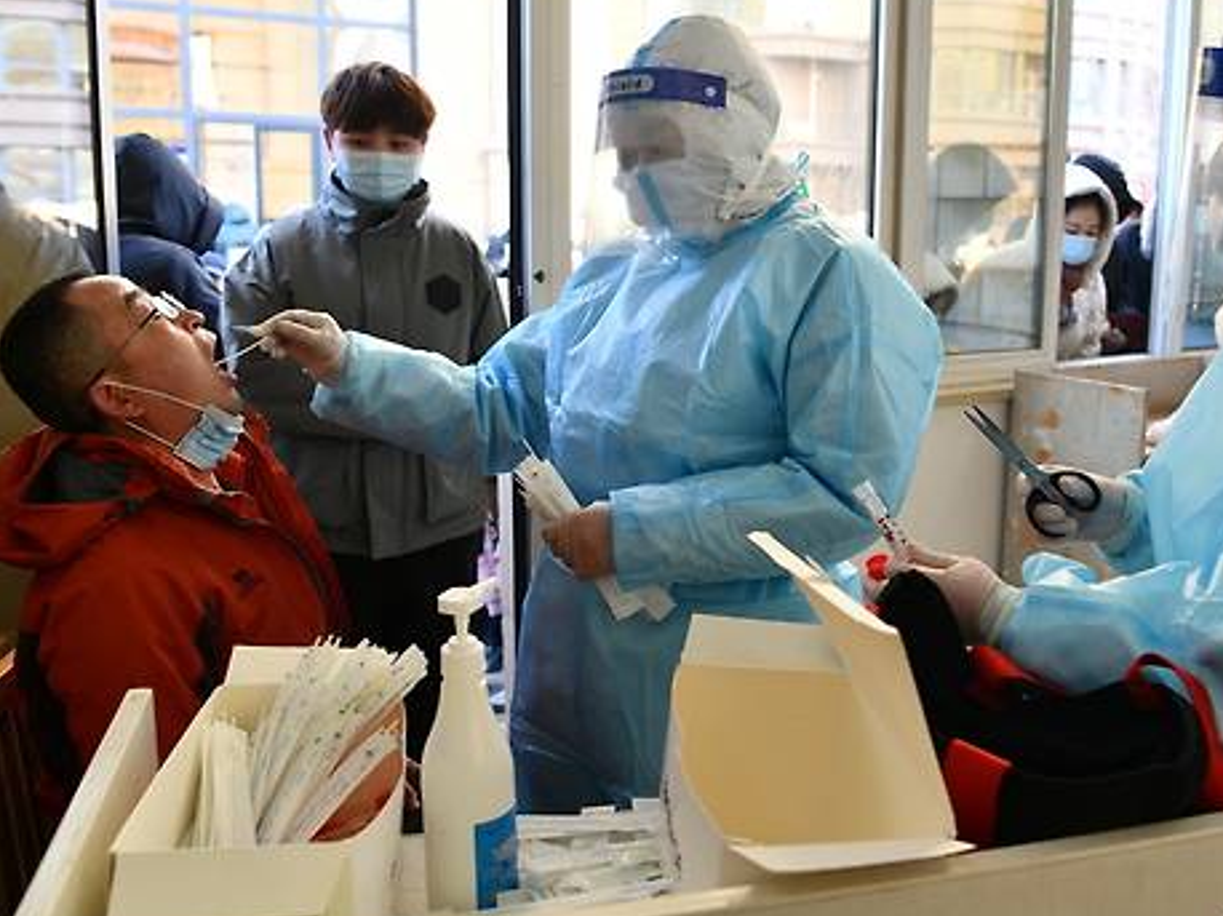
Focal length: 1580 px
[request] Give me the depth of the pump dispenser bottle at (468,775). Report lengths in meters.
[reply] About 1.17 m
[request] Check: the black bag nearer than 0.6 m to camera?
[reply] No
[request] Work out how far the point at (615,404) is from the camera's viewpoint. Report lengths in meters.
[reply] About 1.89 m
[request] how far is it the black bag at (1053,735) to the pump dispenser bottle at (468,775)
Report lengths in meters.
[reply] About 0.43 m
[request] what depth is the point at (687,212) at
Report lengths in meters.
[reply] About 1.94 m
[request] what is distance of the point at (647,425) to the camera
Report lengths in meters.
[reply] About 1.85 m
[request] distance camera the point at (642,530)
Report lengths in meters.
[reply] About 1.76 m
